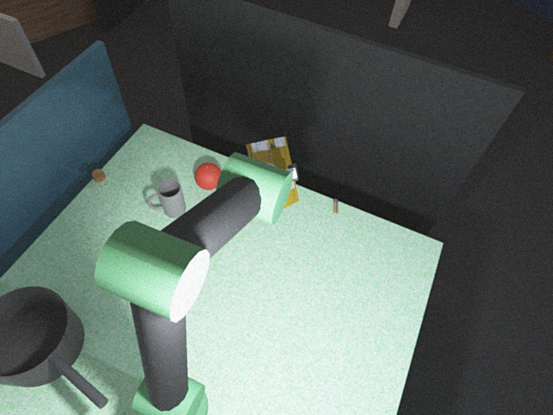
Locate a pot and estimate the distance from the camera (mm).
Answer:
(38,337), 1006 mm

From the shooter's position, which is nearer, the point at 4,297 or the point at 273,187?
the point at 273,187

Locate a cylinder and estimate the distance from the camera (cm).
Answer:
(98,176), 125.8 cm

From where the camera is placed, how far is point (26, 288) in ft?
3.145

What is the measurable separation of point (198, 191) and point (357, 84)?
1.878ft

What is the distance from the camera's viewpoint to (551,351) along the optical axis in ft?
5.946

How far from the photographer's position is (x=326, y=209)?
125.7cm

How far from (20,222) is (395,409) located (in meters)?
1.104

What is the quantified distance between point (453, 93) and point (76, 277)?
111.9 cm

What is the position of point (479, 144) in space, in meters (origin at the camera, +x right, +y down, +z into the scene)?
(0.588, -0.183, 1.209)

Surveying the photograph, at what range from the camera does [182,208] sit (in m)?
1.203

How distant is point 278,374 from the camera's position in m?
0.987

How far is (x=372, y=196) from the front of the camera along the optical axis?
1.588m

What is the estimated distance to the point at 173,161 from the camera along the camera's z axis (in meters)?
1.333

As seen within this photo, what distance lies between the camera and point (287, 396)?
0.961 metres

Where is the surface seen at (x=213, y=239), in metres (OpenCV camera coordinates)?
(-0.088, 0.045, 0.577)

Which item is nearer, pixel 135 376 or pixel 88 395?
pixel 88 395

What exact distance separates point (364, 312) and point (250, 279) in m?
0.311

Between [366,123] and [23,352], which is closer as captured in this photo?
[23,352]

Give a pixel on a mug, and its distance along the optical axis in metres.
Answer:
(171, 203), 1.155 metres
